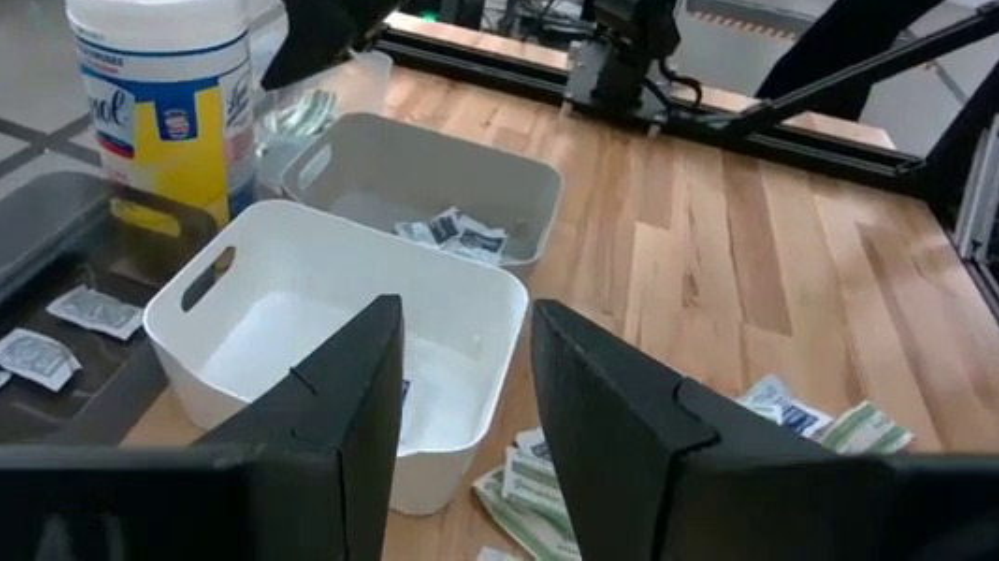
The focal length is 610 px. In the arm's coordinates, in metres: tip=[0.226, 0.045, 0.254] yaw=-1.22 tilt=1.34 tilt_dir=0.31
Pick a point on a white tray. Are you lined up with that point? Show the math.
White tray: at (260, 330)
Spot straight below the gripper: below the image
Error right in the image ≈ -0.091 m
Error up in the image ≈ 0.230 m
Image right, in the arm's axes = (cos(yaw), sin(yaw)) = (cos(-1.22), sin(-1.22)) = (0.344, -0.939)
Image up, in the arm's axes = (-sin(yaw), cos(yaw)) = (0.939, 0.344)
Move = error right × image right + error up × image up = -0.091 × (0.344, -0.939) + 0.230 × (0.939, 0.344) = (0.185, 0.165) m
Target = tip + move = (0.226, 0.045) + (0.185, 0.165) = (0.411, 0.210) m
Length of the move = √(0.185² + 0.165²) = 0.248 m
Lined up (within 0.02 m)? 0.248 ≥ 0.02, so no
